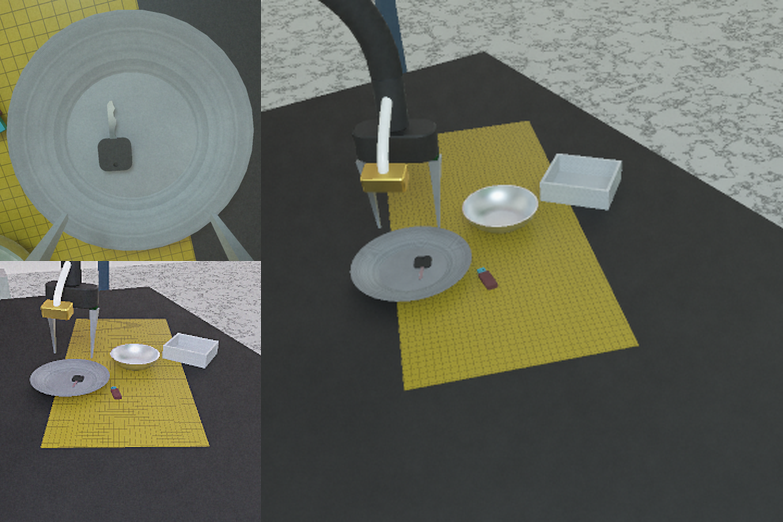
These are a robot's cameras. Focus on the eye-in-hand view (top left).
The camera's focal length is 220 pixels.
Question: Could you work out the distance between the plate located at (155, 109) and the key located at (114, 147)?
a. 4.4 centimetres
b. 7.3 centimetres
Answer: a

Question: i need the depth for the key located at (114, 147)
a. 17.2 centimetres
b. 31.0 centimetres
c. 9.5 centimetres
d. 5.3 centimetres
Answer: a

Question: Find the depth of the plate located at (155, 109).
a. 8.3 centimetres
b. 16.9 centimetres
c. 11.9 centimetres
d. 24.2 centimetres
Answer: b

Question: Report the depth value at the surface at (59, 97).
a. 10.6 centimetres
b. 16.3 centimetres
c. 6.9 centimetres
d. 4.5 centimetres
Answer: b

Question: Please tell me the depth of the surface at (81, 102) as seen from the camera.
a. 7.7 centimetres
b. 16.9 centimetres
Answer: b

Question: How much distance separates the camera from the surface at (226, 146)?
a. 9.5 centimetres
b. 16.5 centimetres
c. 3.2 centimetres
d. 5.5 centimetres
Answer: b

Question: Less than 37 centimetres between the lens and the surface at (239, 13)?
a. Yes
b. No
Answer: a

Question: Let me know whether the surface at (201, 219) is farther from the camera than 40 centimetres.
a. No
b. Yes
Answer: a

